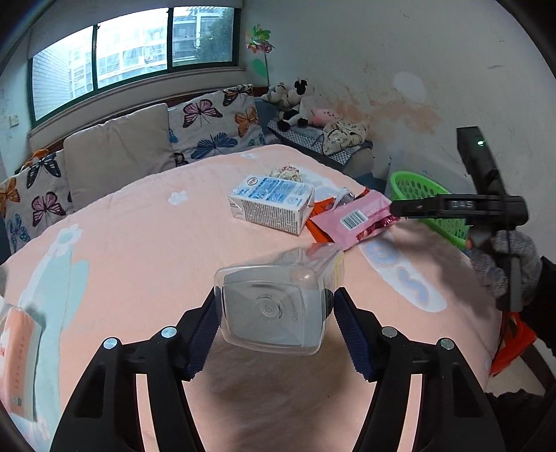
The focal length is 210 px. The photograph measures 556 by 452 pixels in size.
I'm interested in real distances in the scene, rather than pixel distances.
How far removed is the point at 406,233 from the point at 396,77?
1.025 m

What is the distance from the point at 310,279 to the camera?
89 mm

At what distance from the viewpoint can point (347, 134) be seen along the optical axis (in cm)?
98.4

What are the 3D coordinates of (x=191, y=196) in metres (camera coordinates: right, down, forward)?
(-0.153, -0.071, 0.359)

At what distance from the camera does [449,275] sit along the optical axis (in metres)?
0.242

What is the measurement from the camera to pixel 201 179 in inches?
15.91

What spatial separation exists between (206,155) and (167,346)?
110.6 centimetres

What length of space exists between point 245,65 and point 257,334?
221.7 cm

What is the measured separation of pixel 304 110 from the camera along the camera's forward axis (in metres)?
1.163

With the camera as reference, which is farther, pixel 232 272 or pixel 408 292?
pixel 408 292

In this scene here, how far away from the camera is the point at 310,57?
41.31 inches

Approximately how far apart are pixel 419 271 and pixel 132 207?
48.9cm

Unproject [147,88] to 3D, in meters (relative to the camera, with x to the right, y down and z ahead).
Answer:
(-1.045, -1.191, 1.175)

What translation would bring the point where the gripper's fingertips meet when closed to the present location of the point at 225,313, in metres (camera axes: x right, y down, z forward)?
(-0.025, 0.003, -0.033)

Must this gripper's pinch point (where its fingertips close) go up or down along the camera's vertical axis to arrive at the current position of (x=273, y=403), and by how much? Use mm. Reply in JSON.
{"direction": "down", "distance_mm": 103}

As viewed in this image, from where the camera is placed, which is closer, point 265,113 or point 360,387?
point 360,387

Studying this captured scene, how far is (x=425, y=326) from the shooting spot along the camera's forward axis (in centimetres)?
18.7

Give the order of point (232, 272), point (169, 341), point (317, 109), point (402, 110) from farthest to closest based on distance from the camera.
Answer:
1. point (317, 109)
2. point (402, 110)
3. point (232, 272)
4. point (169, 341)

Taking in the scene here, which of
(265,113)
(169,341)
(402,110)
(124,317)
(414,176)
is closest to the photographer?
(169,341)

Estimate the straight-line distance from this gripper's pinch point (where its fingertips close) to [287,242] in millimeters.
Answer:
154

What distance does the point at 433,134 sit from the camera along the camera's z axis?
76.4cm

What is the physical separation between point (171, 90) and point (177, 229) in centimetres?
174.8

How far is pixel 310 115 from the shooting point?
1168 millimetres

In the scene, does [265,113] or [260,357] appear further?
[265,113]

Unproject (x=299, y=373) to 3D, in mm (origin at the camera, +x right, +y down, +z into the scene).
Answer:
(19, 119, 159)

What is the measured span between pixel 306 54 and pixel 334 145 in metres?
0.767

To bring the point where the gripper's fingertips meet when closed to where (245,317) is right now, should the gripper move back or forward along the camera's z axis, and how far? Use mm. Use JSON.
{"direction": "back", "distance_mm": 36}
